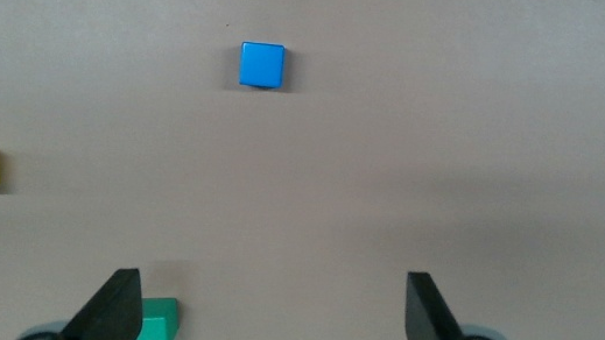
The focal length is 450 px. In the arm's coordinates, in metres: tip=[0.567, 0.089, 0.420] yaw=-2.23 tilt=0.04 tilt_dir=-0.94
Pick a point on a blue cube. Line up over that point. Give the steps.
Blue cube: pixel (261, 65)
Going straight down, the gripper lands at: (293, 140)
Offset right in the picture ≈ -0.035 m
Offset up in the picture ≈ 0.096 m
Picture right, in the arm's axes = (cos(yaw), sin(yaw)) = (cos(-2.23), sin(-2.23)) = (-0.612, -0.790)
Picture up, in the arm's axes = (-sin(yaw), cos(yaw)) = (0.790, -0.612)
Move = offset right × picture right + offset up × picture up = -0.035 × (-0.612, -0.790) + 0.096 × (0.790, -0.612) = (0.097, -0.031) m
Goal = tip + move = (0.567, 0.089) + (0.097, -0.031) = (0.664, 0.058) m
Length of the move = √(0.097² + (-0.031)²) = 0.102 m
Lined up already (within 0.02 m)? 0.102 ≥ 0.02, so no
